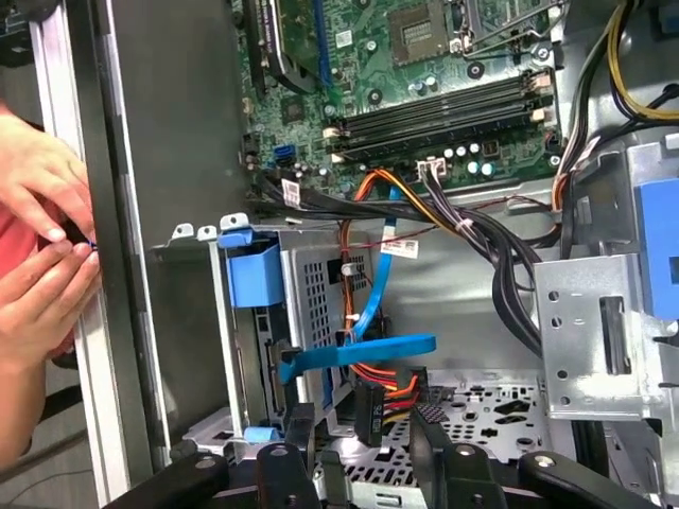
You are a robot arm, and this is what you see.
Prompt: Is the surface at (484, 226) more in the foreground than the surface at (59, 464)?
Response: yes

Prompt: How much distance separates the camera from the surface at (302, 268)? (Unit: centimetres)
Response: 23.4 cm

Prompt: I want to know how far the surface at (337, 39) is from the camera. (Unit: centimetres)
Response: 33.6 cm

